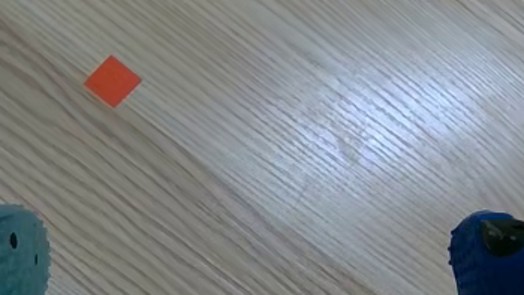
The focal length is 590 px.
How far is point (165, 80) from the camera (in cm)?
29.5
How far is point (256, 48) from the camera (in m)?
0.309
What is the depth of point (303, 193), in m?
0.305
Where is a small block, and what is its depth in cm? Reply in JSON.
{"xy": [113, 80], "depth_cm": 28.9}
